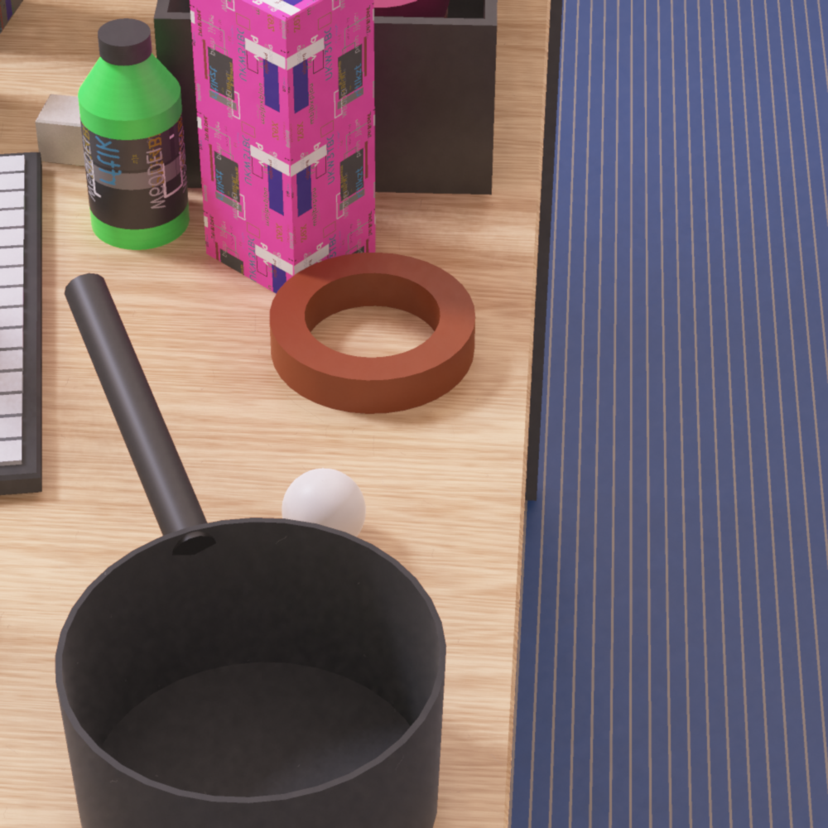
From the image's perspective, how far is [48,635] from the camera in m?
1.168

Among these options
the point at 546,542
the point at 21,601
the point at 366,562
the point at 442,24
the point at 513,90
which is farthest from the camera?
the point at 546,542

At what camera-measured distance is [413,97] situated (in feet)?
4.620

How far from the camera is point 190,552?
3.591ft

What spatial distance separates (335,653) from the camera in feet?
3.724

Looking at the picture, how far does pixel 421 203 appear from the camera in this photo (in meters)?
1.446

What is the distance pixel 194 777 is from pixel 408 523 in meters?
0.201

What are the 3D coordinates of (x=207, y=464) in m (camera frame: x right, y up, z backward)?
(-0.110, -0.027, -1.264)

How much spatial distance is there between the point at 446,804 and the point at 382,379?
0.278 m

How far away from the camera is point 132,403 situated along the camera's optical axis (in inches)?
44.63

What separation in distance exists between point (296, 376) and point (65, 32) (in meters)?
0.411

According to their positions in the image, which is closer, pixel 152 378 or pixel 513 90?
pixel 152 378

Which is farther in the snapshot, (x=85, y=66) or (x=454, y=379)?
(x=85, y=66)

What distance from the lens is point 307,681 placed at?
1.140 metres

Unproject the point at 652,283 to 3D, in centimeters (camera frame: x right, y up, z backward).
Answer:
(27.3, 14.9, -271.2)

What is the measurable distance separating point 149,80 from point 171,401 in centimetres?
19.0

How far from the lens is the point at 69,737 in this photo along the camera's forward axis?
3.322 ft
